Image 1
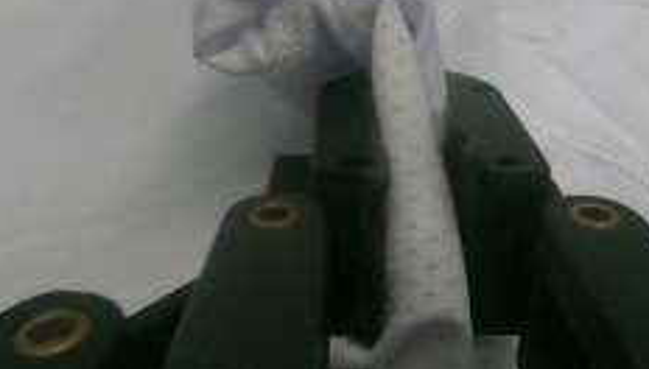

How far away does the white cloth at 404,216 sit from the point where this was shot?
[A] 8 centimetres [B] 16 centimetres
A
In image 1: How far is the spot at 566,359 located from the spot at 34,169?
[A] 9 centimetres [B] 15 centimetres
A
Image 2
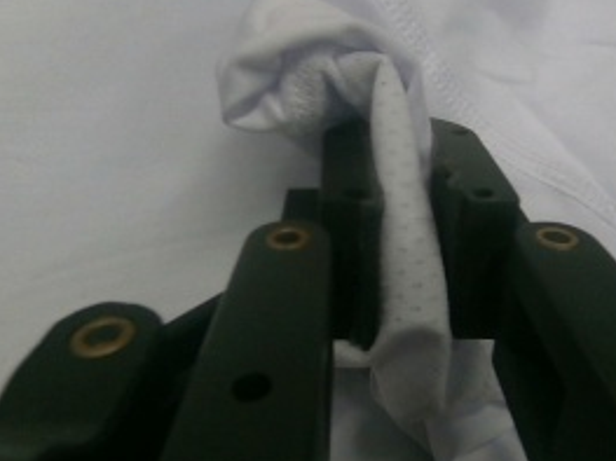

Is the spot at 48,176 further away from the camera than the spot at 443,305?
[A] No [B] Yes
B
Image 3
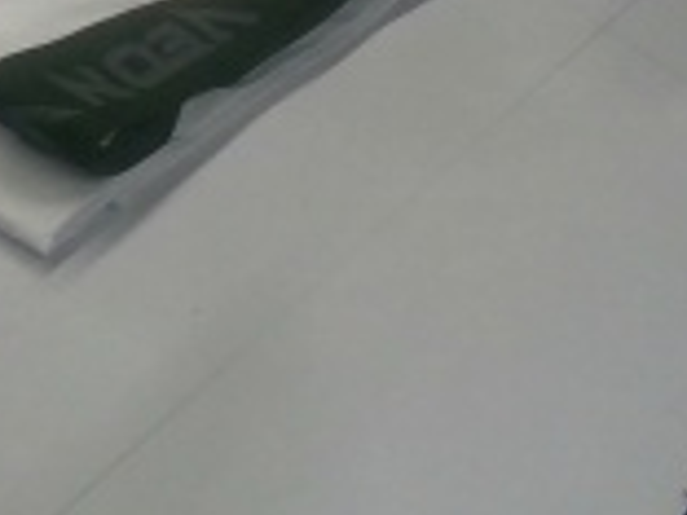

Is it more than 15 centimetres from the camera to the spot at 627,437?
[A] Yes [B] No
A
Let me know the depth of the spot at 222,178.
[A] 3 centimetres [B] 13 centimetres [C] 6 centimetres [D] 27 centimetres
D
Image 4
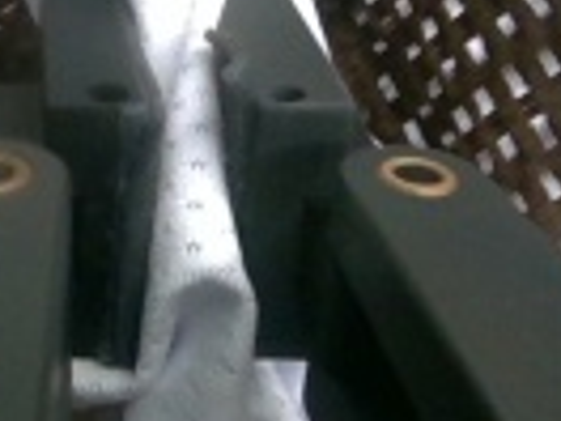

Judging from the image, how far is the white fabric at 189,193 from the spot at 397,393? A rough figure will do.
3 centimetres
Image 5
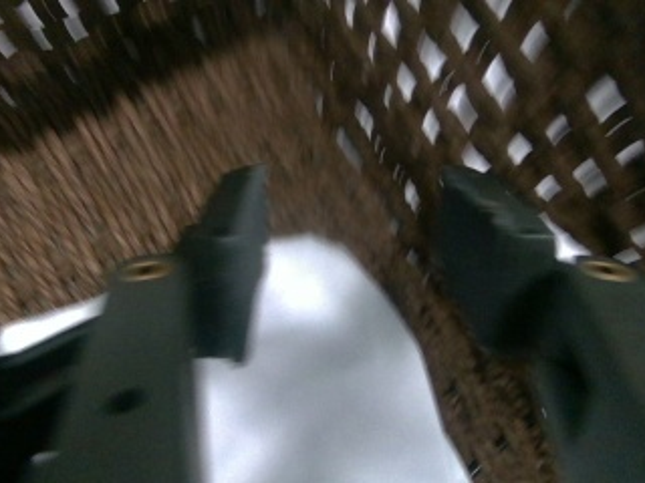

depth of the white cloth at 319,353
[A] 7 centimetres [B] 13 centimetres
B
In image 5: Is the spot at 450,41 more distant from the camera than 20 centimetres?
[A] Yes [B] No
B
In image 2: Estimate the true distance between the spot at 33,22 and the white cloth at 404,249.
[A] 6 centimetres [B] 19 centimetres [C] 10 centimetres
C
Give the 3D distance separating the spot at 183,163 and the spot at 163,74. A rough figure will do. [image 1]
2 centimetres
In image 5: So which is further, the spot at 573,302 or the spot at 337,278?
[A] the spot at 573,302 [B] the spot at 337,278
B
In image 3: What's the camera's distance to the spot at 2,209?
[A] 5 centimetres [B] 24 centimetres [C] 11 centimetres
B
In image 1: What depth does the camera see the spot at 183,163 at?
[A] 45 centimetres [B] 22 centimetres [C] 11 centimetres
C
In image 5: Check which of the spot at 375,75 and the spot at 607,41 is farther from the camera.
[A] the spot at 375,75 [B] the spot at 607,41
A
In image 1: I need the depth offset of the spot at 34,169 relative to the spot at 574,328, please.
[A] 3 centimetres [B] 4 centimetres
B
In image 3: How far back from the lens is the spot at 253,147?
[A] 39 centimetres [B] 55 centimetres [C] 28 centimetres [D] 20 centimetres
C
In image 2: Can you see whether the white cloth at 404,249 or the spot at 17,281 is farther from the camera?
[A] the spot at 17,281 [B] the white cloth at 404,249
A
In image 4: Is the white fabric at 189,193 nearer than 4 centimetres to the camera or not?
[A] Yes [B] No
B
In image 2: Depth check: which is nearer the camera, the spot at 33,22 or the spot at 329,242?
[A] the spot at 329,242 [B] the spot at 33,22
A
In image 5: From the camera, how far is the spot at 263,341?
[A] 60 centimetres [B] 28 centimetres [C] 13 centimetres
C
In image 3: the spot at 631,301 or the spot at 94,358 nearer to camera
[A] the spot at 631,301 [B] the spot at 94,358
B
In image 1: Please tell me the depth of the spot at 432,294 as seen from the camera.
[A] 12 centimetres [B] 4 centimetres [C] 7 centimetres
C
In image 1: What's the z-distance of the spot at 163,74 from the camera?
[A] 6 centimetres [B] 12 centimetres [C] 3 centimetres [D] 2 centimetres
B
